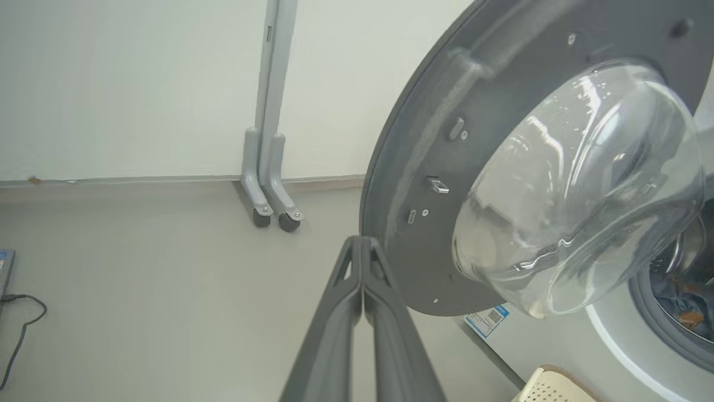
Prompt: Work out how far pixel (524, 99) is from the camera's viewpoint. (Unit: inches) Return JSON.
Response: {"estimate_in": 5.1}

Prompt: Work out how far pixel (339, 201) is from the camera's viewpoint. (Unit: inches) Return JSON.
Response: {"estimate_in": 30.5}

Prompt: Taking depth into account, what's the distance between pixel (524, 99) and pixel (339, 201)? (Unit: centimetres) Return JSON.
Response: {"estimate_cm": 66.1}

